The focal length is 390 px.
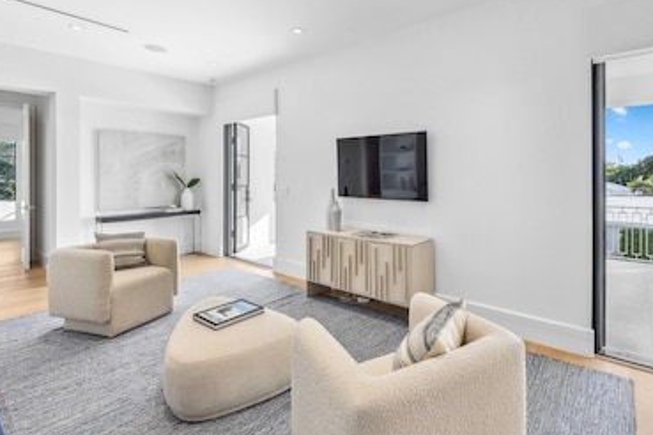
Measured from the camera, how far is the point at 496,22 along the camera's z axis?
9.38ft

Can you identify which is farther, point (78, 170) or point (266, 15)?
point (78, 170)

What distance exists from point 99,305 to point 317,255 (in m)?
1.85

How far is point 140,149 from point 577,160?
5778mm

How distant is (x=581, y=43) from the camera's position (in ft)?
7.86

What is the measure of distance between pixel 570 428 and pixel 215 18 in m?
4.09

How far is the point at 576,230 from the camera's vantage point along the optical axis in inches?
102

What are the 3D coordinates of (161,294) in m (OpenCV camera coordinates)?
(-1.37, 0.63, 3.81)

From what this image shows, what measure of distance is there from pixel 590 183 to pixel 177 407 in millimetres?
2892

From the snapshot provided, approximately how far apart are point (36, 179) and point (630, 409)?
23.2ft

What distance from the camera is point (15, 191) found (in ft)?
28.0

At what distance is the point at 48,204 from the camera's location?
5647 millimetres

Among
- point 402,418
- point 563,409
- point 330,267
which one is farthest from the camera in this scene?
point 330,267

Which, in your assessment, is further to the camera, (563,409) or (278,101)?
(278,101)

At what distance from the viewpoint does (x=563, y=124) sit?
257cm

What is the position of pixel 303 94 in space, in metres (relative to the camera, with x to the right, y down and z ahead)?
(-0.22, -1.55, 4.76)

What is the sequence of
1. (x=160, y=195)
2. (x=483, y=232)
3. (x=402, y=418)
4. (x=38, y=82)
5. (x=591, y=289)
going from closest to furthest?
1. (x=402, y=418)
2. (x=591, y=289)
3. (x=483, y=232)
4. (x=38, y=82)
5. (x=160, y=195)

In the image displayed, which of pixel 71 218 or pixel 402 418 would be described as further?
pixel 71 218

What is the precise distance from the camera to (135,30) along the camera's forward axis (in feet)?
13.5

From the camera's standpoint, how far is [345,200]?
4.44 m

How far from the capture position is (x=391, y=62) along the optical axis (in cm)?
373

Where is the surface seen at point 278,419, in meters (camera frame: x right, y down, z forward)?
(-0.21, 1.05, 2.29)

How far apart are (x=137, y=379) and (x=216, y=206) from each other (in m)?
3.84
